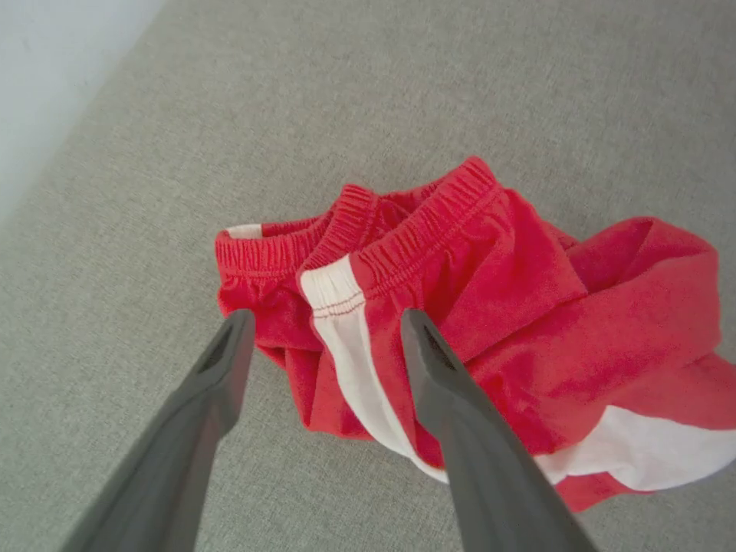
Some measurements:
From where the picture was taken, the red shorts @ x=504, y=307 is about twelve centimetres away.
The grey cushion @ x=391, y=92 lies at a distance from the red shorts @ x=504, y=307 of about seventeen centimetres.
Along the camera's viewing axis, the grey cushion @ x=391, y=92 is twenty-three centimetres out.
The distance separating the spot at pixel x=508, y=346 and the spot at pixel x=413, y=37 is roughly twenty-two centimetres.
